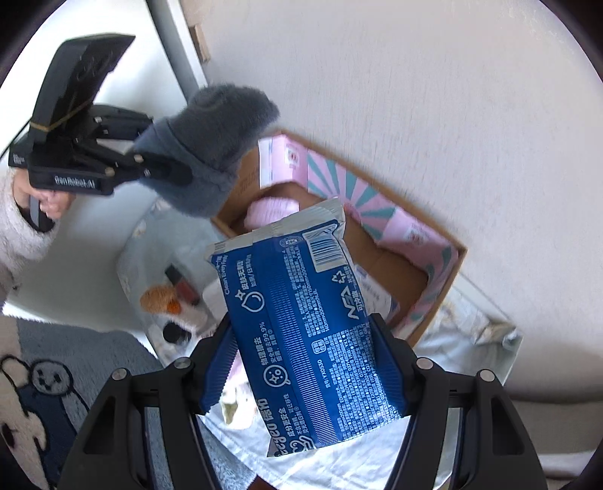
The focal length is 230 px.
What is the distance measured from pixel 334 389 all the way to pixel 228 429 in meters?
0.242

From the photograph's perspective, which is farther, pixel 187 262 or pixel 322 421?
pixel 187 262

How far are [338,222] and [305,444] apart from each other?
0.111 m

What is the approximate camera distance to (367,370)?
88 mm

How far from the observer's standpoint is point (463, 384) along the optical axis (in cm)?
6.0

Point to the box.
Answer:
(432, 279)

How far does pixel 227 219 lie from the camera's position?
368 mm

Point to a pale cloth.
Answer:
(331,460)

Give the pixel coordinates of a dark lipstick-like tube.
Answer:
(181, 285)

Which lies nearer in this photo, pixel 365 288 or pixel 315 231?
pixel 315 231

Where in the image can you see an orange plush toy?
[162,297]

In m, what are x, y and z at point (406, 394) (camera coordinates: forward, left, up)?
(0.060, -0.034, -0.046)

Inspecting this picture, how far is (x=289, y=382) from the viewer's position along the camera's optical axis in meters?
0.089

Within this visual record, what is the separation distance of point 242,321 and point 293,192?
309mm

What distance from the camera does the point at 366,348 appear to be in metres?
0.092

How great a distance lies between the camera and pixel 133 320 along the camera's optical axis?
1.092 ft

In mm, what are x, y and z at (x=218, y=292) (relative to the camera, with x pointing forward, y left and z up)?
(310, 118, -55)

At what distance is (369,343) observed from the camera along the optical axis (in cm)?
9.3

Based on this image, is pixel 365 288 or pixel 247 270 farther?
pixel 365 288

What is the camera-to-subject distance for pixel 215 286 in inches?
12.44

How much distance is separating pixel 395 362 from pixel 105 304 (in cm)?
51.2
